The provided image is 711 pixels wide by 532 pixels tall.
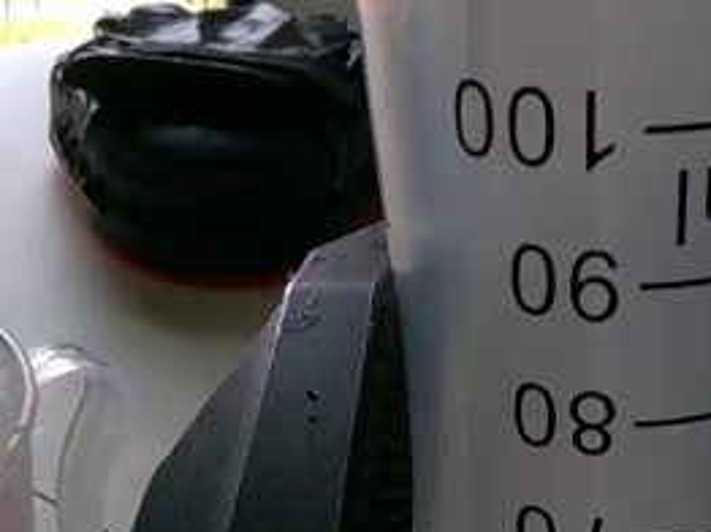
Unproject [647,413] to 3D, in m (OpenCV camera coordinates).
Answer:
(0.019, 0.010, 0.071)

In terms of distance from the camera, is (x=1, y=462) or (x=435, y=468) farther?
(x=1, y=462)

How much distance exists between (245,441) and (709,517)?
0.108 feet

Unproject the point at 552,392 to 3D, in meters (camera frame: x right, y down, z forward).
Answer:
(0.013, 0.008, 0.072)

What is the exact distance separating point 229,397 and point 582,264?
0.080ft

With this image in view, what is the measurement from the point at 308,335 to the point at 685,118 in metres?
0.030

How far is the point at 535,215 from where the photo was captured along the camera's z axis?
6.6cm

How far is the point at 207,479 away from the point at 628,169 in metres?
0.031

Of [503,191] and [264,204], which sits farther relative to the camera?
[264,204]

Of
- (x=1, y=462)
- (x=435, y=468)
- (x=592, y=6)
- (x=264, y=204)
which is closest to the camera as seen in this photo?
(x=592, y=6)

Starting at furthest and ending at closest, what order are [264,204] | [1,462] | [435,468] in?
[264,204]
[1,462]
[435,468]

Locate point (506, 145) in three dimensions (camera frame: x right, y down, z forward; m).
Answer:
(0.009, -0.007, 0.065)

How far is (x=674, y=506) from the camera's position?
7.4 centimetres

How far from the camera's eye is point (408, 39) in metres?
0.068

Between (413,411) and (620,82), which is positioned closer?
(620,82)

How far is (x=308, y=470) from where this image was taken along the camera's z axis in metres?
0.065

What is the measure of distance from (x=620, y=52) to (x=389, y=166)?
0.021 m

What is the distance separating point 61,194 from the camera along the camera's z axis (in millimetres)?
550

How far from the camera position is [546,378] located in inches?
2.80

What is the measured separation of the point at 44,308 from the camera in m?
0.450

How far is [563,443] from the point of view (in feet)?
0.240

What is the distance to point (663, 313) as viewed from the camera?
6.7 centimetres
